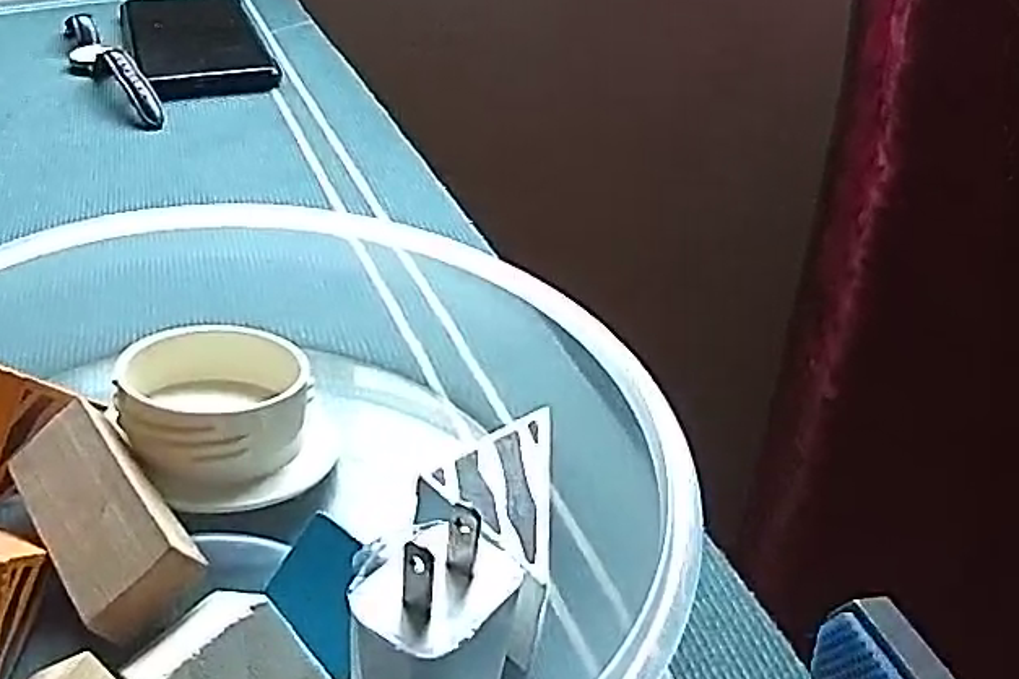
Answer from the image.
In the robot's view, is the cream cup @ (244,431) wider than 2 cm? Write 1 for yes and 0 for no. 1
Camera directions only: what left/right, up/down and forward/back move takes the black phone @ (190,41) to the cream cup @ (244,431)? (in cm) Right: 8.4 cm / down: 18.2 cm / back: 30.5 cm.
